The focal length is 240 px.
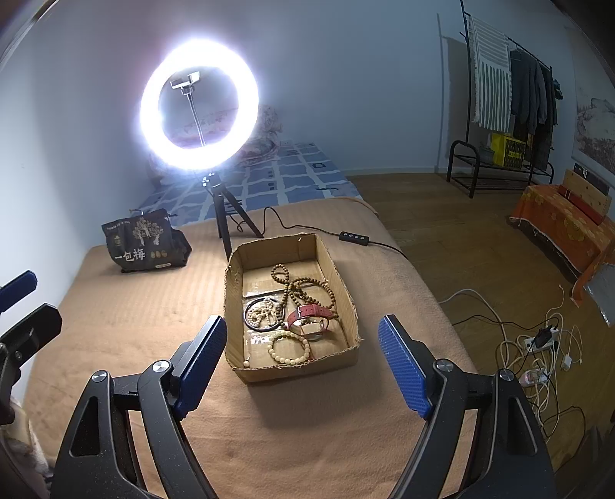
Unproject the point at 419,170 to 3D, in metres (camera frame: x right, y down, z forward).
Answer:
(1.013, -0.740, 1.783)

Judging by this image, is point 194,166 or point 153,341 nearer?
point 153,341

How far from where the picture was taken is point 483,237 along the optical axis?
1.012 meters

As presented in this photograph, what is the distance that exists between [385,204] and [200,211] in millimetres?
1072

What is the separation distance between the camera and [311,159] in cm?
116.1

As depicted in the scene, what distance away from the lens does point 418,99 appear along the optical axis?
1402 mm

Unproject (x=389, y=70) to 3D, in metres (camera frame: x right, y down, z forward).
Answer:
(0.645, -1.368, 1.256)

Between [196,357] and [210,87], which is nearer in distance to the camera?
[196,357]

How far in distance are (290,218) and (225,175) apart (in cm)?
63.2

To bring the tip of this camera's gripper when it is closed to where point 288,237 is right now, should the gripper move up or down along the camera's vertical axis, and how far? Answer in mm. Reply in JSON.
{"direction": "up", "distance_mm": 70}

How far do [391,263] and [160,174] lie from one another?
4.028 feet

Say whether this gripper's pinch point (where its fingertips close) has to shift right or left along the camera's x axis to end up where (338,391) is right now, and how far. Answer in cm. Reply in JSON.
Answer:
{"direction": "right", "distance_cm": 4.6}

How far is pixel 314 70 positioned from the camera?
1.255 meters

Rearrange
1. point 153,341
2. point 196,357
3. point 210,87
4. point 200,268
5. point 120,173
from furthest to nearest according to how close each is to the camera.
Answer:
point 210,87
point 120,173
point 200,268
point 153,341
point 196,357

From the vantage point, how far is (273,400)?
267 mm

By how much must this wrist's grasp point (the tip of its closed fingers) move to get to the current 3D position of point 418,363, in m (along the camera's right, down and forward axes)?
(0.044, 0.005, -0.053)

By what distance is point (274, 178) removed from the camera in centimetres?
96.0

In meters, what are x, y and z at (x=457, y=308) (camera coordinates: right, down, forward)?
(0.554, 0.191, 0.702)

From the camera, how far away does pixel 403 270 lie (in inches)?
17.41

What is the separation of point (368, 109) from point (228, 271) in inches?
65.17

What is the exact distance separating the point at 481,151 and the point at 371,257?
166.9 centimetres

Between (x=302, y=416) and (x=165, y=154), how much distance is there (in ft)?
1.722

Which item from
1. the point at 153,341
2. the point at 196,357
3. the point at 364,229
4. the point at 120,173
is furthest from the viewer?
the point at 120,173

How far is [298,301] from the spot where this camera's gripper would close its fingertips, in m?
0.258

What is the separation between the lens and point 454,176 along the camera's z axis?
1.642 metres

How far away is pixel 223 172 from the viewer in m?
1.131
